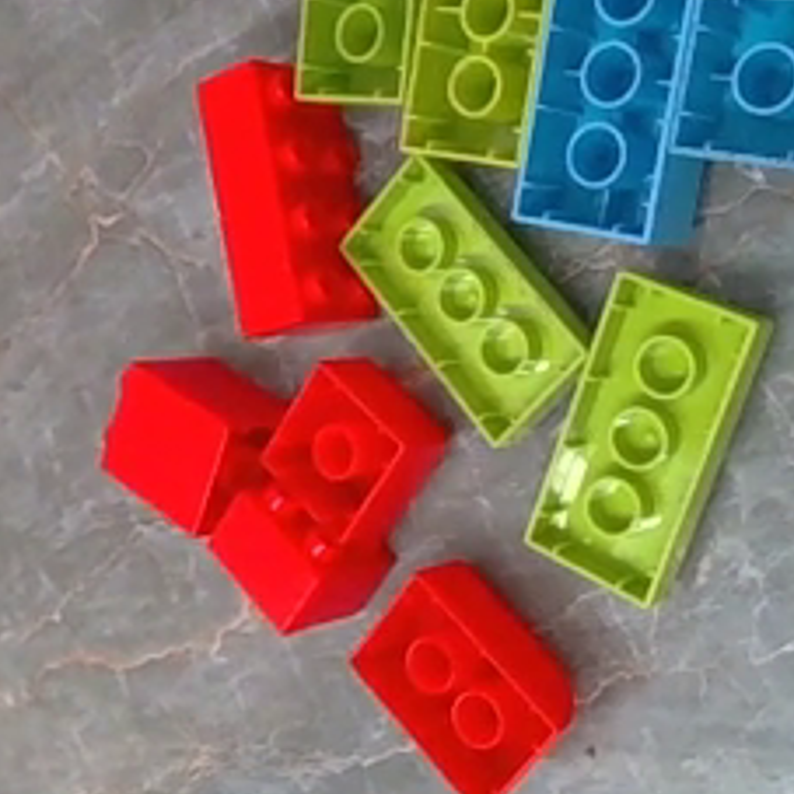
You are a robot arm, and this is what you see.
Input: Actual length of the lime green brick at column 438, row 260, please. (Unit: inches) Answer in JSON.
Output: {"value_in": 2.5}
Input: What's the distance to the lime green brick at column 438, row 260 from the camera position (inches)? Answer in JSON.
Output: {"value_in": 12.2}
